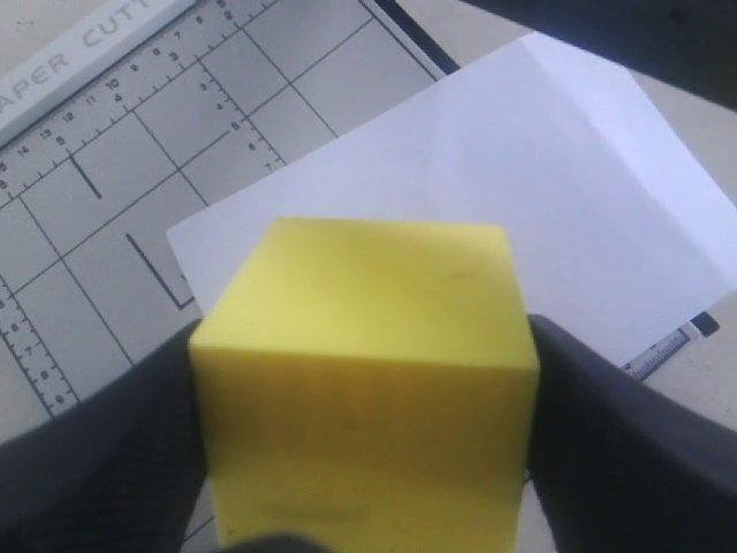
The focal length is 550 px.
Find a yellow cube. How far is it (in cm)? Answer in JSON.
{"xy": [380, 300], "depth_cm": 11.2}
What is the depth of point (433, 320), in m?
0.106
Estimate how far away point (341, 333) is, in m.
0.103
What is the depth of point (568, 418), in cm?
9.2
